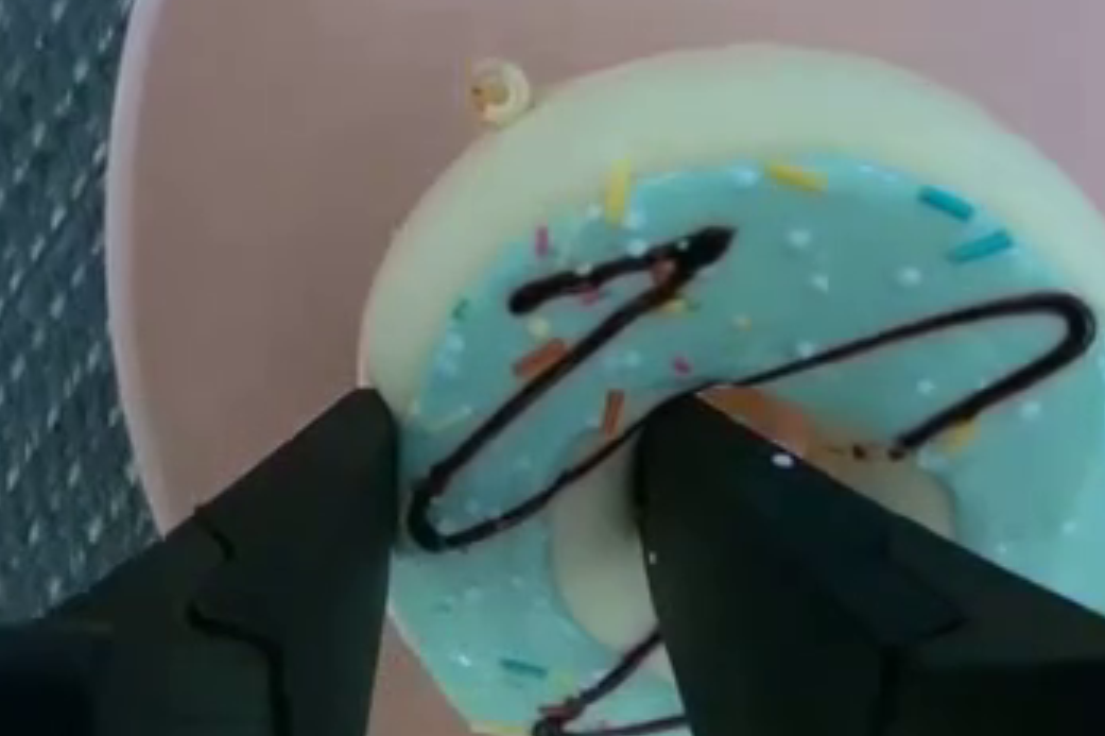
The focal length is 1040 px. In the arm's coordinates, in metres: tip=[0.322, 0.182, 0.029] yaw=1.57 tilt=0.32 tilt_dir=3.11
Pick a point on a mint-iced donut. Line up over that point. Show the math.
Mint-iced donut: pixel (756, 218)
Going straight down, the gripper lands at: (523, 438)
Error right in the image ≈ 0.018 m
Error up in the image ≈ 0.024 m
Image right, in the arm's axes = (cos(yaw), sin(yaw)) = (cos(1.57), sin(1.57)) = (0.001, 1.000)
Image up, in the arm's axes = (-sin(yaw), cos(yaw)) = (-1.000, 0.001)
Move = error right × image right + error up × image up = 0.018 × (0.001, 1.000) + 0.024 × (-1.000, 0.001) = (-0.024, 0.018) m
Goal = tip + move = (0.322, 0.182) + (-0.024, 0.018) = (0.298, 0.200) m
Distance to move = √((-0.024)² + 0.018²) = 0.030 m
Lined up to begin with (within 0.02 m)? 0.030 ≥ 0.02, so no
